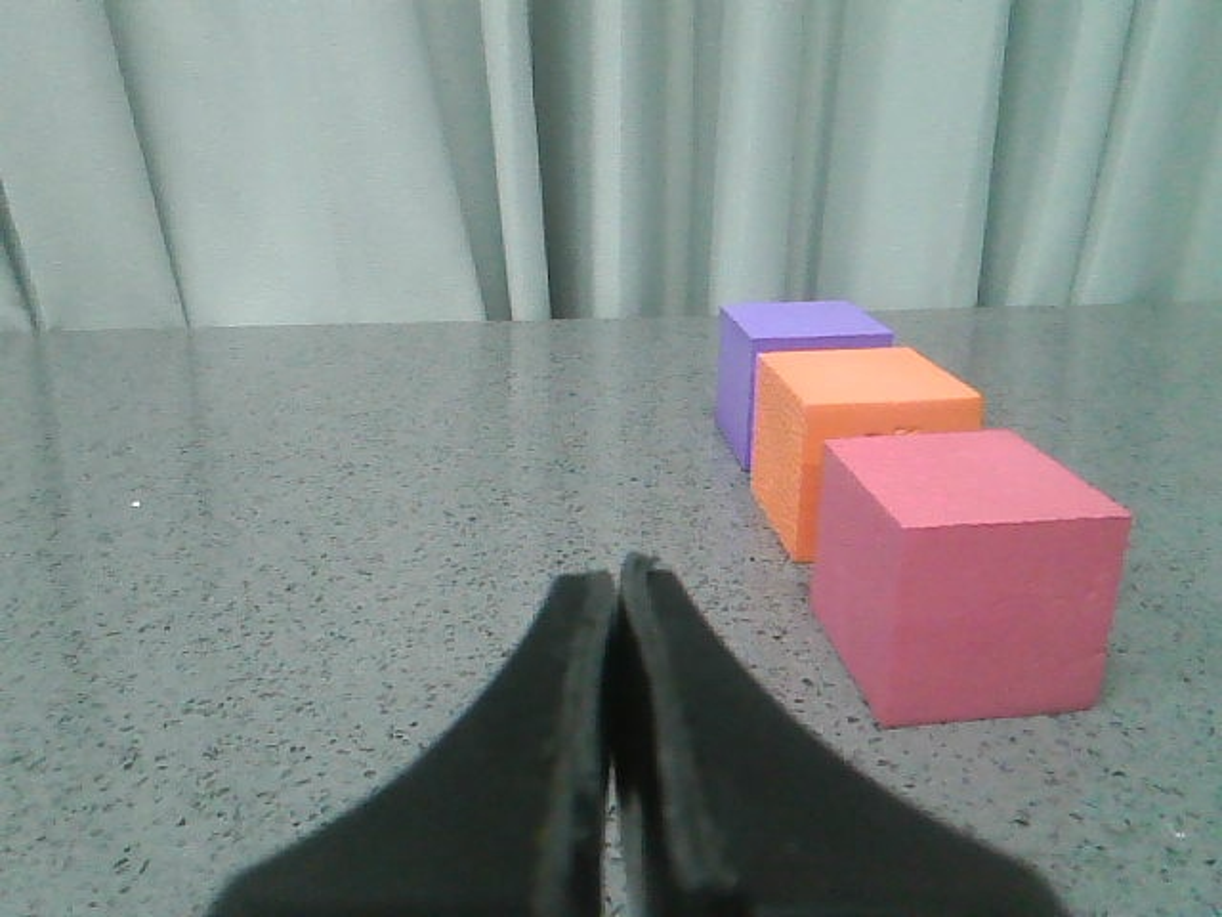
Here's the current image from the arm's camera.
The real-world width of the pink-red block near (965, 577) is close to nine centimetres.
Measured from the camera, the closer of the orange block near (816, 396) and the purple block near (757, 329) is the orange block.
